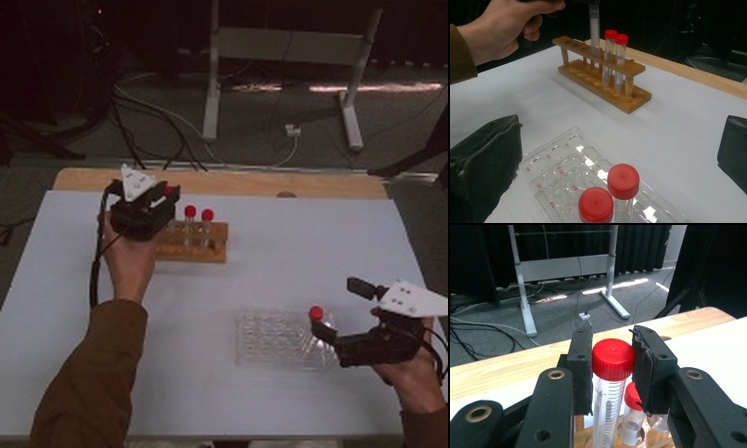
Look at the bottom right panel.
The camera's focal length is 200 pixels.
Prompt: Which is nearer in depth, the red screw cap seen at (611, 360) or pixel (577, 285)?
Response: the red screw cap seen at (611, 360)

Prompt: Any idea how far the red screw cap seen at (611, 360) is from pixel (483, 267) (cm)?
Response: about 151.0 cm

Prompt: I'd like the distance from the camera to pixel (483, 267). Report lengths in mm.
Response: about 1302 mm

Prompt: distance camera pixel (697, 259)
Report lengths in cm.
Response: about 129.5 cm

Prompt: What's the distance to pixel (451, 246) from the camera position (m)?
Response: about 1.337 m

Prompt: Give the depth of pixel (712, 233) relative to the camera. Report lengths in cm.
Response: about 118.2 cm

